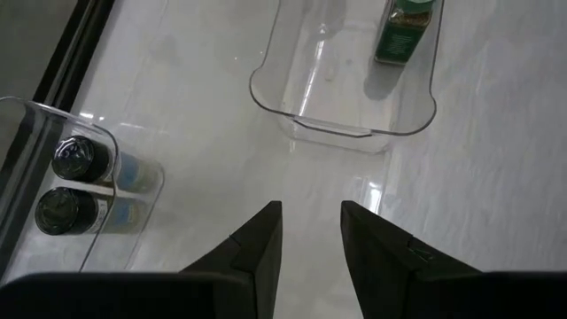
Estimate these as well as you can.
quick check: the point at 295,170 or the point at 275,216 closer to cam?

point at 275,216

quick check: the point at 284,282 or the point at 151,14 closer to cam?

point at 284,282

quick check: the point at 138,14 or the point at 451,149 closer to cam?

point at 451,149

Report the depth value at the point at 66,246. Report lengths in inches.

14.4

